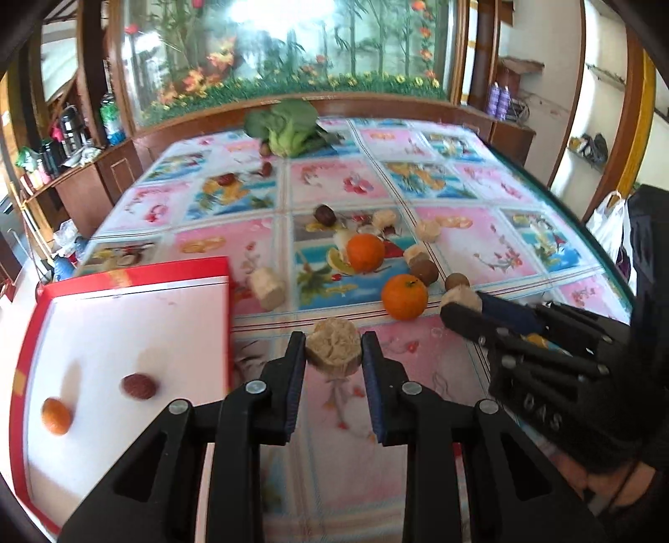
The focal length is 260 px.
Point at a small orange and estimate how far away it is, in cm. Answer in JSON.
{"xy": [405, 293], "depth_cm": 17.8}
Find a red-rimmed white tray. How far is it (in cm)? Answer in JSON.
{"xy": [159, 321], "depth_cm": 18.2}
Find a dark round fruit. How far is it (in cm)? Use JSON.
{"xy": [138, 385], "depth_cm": 12.8}
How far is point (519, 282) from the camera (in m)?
0.220
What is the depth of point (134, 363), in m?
0.152
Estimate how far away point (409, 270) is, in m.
0.231
